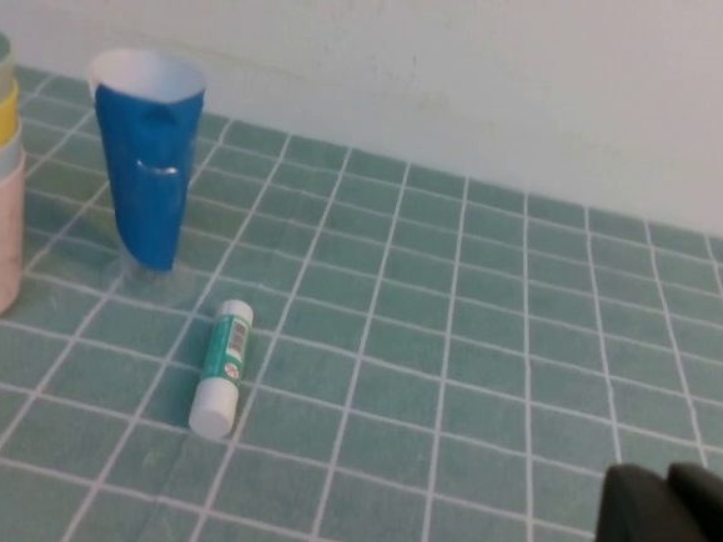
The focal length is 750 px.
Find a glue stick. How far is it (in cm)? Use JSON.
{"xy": [214, 408], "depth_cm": 35.1}
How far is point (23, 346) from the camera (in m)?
0.38
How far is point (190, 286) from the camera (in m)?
0.44
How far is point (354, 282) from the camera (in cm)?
47.4
